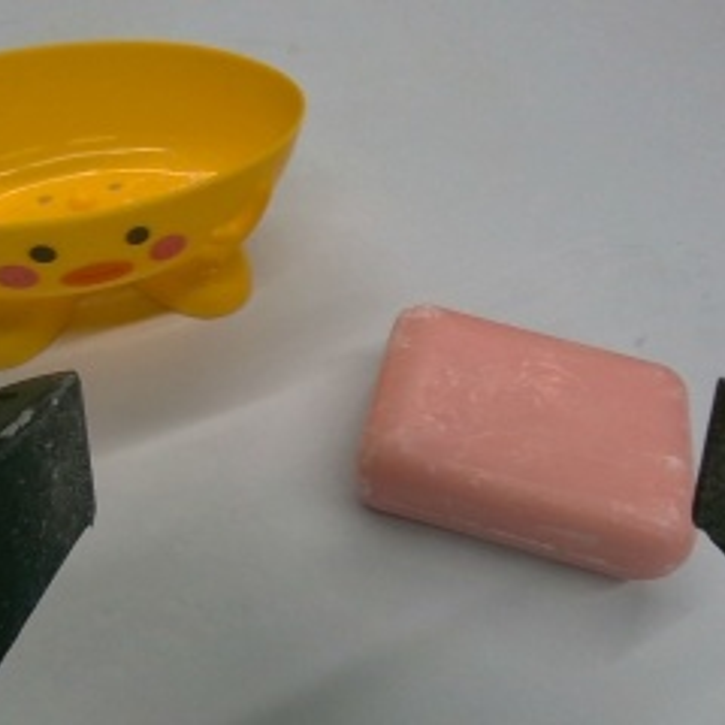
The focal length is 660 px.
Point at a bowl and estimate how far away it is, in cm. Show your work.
Location: (34, 176)
Opposite edges: (12, 53), (74, 312)
Apparent size = √((74 − 12)² + (312 − 53)²) = 266 px
Physical size ≈ 7.3 cm
Distance from the camera = focal length × physical size / apparent size = 660 × 7.3 / 266 = 18.1 cm
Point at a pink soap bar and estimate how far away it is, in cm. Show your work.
Location: (527, 439)
Opposite edges: (514, 543), (567, 342)
Apparent size = √((567 − 514)² + (543 − 342)²) = 208 px
Physical size ≈ 5.1 cm
Distance from the camera = focal length × physical size / apparent size = 660 × 5.1 / 208 = 16.2 cm
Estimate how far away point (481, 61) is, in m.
0.304
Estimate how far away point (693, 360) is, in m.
0.205
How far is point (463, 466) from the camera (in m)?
0.144
